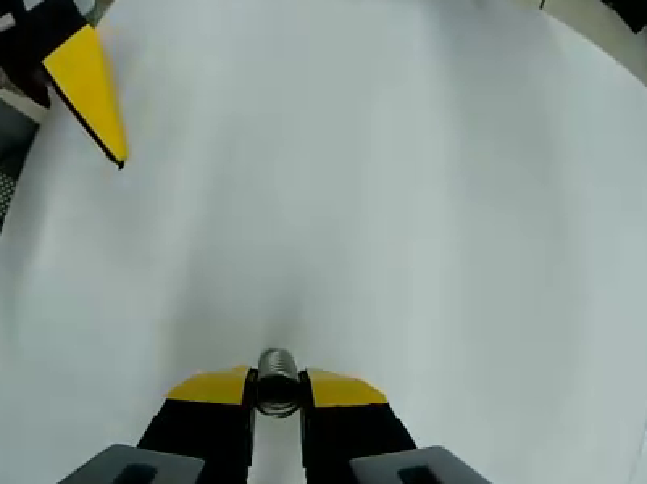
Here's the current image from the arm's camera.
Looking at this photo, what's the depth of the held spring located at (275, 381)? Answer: 10.9 cm
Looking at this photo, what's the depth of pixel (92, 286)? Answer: 14.8 cm
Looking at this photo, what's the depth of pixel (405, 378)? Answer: 16.5 cm
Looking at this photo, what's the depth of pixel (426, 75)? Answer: 21.9 cm
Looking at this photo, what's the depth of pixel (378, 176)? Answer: 19.0 cm
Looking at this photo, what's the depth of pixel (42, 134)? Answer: 16.2 cm
